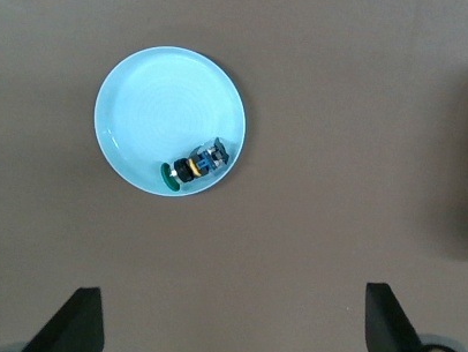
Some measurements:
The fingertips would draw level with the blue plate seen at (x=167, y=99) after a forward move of 390 mm.
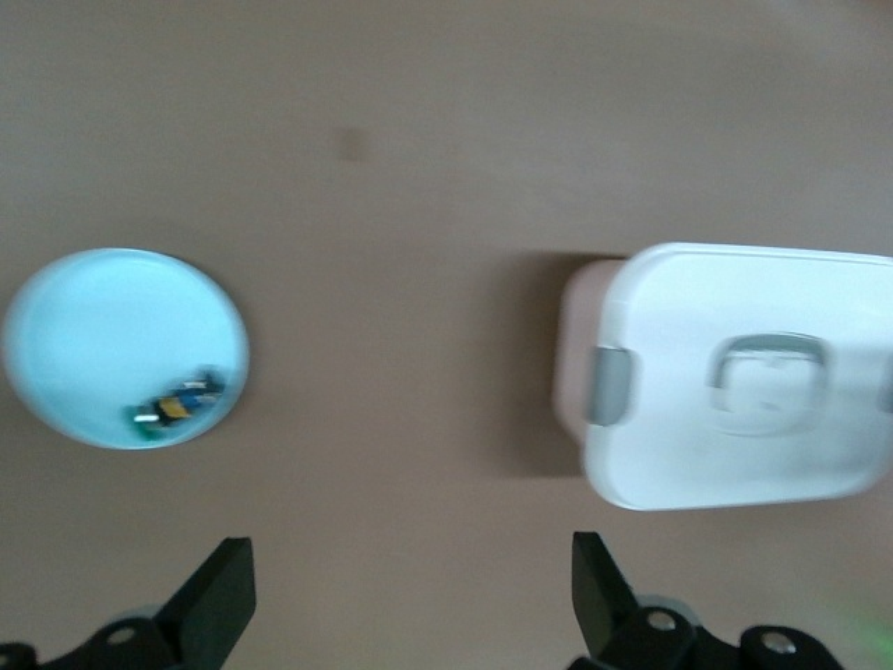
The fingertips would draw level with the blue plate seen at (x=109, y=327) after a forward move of 325 mm.
